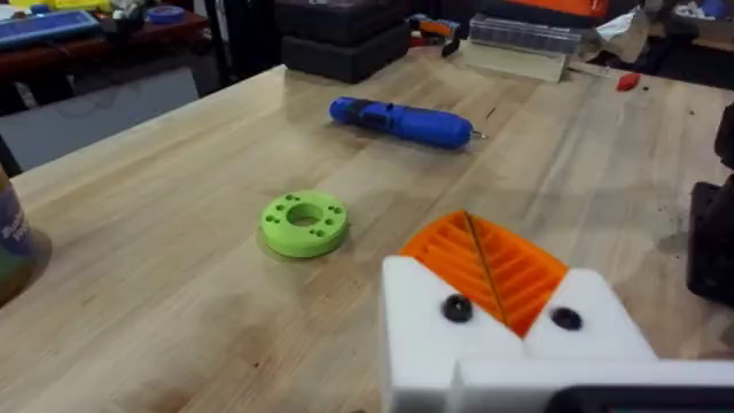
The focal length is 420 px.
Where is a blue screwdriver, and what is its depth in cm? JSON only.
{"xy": [434, 127], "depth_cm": 55.1}
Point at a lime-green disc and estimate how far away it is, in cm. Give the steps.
Position in the image: (304, 217)
Opposite edges: (262, 224), (346, 224)
Size in the image = 346 - 262 = 84 px
Physical size ≈ 8.4 cm
Distance = focal length × physical size / size in the image = 420 × 8.4 / 84 = 42.0 cm
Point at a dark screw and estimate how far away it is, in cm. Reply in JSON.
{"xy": [457, 304], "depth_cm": 13.6}
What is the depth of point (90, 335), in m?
0.33
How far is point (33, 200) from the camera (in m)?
0.47
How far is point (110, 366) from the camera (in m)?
0.31
